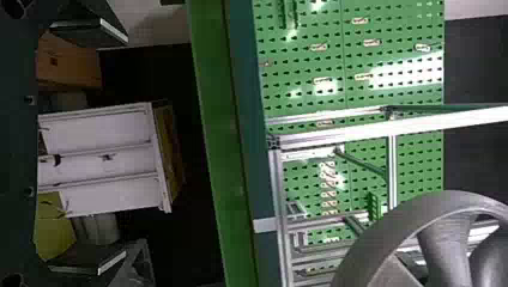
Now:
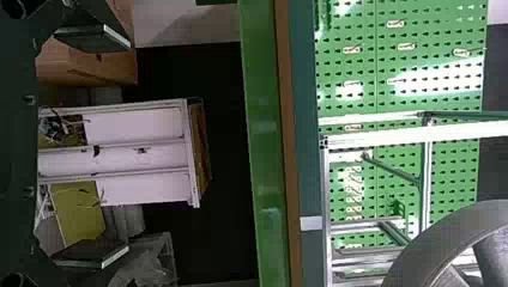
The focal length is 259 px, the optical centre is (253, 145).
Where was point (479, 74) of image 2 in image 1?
[440, 68]
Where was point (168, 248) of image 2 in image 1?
[144, 255]
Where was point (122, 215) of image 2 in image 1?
[94, 225]
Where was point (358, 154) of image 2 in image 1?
[330, 150]
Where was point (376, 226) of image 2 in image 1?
[341, 221]
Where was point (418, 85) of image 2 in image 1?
[385, 80]
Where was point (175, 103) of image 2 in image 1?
[139, 107]
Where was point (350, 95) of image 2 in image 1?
[320, 91]
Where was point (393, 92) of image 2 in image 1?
[361, 87]
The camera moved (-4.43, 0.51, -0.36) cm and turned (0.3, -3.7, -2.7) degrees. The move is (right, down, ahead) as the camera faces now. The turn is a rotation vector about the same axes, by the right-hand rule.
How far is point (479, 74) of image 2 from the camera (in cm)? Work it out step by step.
Same point in image 1: (440, 68)
Lens distortion: small
With the camera's turn undone = (440, 68) rotated by (-0.3, 3.7, 2.7) degrees = (470, 75)
Parallax in x = 470 - 479 = -9 px, too small to triangulate
Estimated depth ≈ 117.8 cm
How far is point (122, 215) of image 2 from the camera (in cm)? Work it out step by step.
Same point in image 1: (94, 225)
Lens distortion: small
With the camera's turn undone = (94, 225) rotated by (-0.3, 3.7, 2.7) degrees = (113, 217)
Parallax in x = 113 - 122 = -9 px, too small to triangulate
Estimated depth ≈ 116.8 cm
